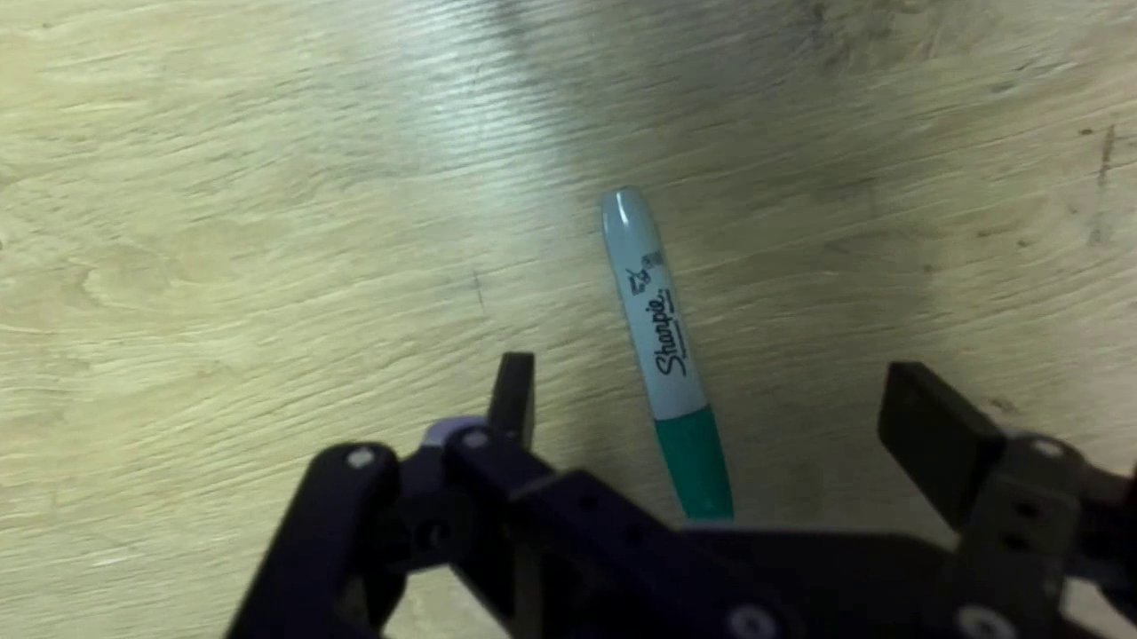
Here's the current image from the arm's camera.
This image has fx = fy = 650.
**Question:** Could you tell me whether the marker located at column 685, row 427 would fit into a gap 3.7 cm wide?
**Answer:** Yep.

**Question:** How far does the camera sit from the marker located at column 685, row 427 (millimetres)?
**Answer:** 246 mm.

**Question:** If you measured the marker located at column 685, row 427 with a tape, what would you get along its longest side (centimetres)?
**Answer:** 13.1 cm.

